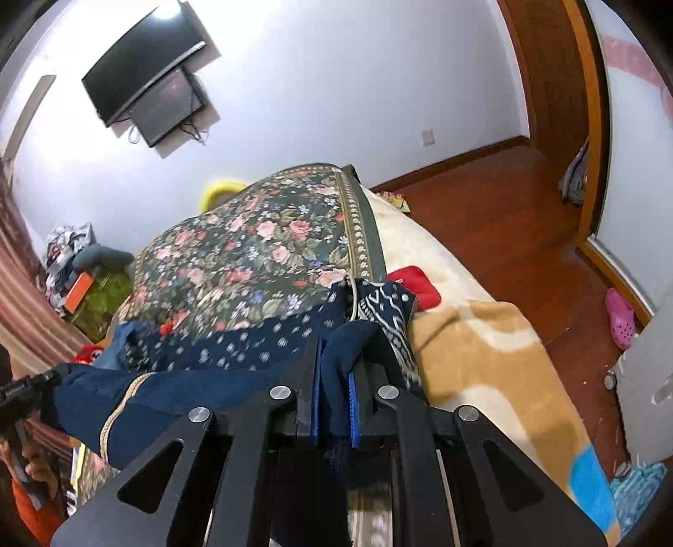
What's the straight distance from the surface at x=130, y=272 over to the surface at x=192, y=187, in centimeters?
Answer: In the real scene, the surface at x=130, y=272 and the surface at x=192, y=187 are separated by 87.2 cm, point to point.
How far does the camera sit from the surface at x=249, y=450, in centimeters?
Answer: The surface at x=249, y=450 has a depth from the camera of 5.2 cm.
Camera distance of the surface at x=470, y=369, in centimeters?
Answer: Relative to the camera, the surface at x=470, y=369 sits at a depth of 20.9 cm.
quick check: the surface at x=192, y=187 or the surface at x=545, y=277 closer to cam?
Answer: Comparing the surface at x=192, y=187 and the surface at x=545, y=277, the smaller distance from the camera belongs to the surface at x=545, y=277.
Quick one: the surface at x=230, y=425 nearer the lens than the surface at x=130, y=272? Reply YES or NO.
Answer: YES
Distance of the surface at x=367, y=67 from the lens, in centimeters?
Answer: Relative to the camera, the surface at x=367, y=67 sits at a depth of 101.8 cm.
